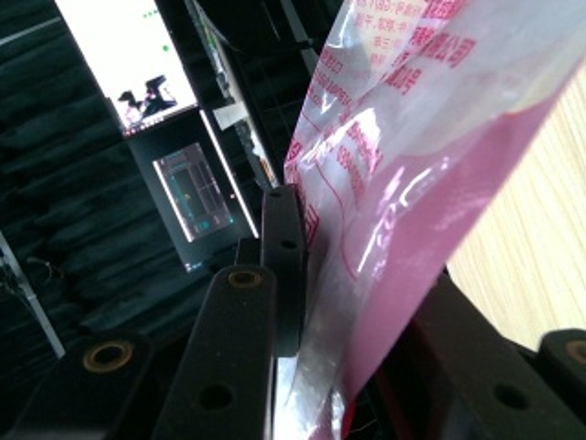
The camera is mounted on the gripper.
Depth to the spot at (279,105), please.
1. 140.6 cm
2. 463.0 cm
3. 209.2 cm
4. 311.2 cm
3.
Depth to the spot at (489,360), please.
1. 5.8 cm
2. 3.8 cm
1.
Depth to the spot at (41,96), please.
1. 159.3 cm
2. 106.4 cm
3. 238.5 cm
3.
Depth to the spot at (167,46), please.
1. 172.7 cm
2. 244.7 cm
1.
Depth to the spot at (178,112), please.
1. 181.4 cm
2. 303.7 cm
1.
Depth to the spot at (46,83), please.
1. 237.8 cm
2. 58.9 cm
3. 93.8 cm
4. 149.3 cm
1.
